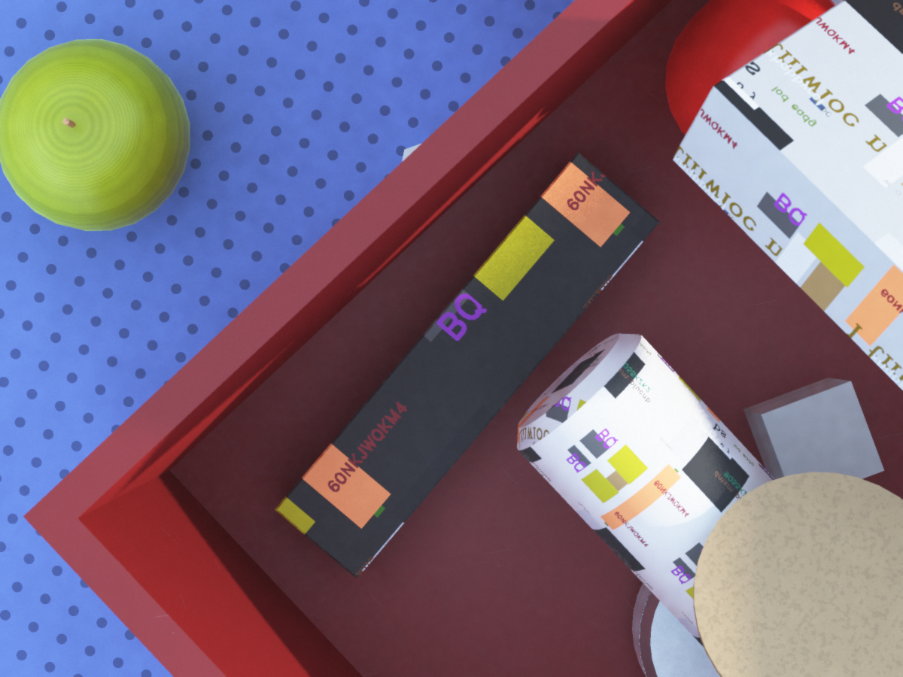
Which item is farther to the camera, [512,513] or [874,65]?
[512,513]

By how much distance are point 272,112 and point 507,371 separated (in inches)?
6.20

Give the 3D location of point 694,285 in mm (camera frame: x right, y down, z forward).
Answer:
(106, -23, 680)

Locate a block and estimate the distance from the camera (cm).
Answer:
(814,432), 64.2 cm

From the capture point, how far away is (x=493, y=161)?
0.645 m

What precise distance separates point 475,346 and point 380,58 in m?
0.139

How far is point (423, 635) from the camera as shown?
682mm

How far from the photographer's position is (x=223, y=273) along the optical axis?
2.242 feet

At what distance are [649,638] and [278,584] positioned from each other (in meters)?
0.163

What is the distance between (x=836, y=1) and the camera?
0.621m

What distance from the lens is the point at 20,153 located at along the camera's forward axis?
2.023 ft

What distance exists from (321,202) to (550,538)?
178mm

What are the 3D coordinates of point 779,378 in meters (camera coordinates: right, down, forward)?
(0.143, 0.018, 0.681)

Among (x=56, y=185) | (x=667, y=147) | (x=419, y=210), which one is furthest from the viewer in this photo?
(x=667, y=147)

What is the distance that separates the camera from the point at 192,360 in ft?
1.686

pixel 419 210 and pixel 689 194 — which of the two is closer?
pixel 419 210

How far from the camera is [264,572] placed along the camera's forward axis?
2.235ft

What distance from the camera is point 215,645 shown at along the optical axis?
0.532m
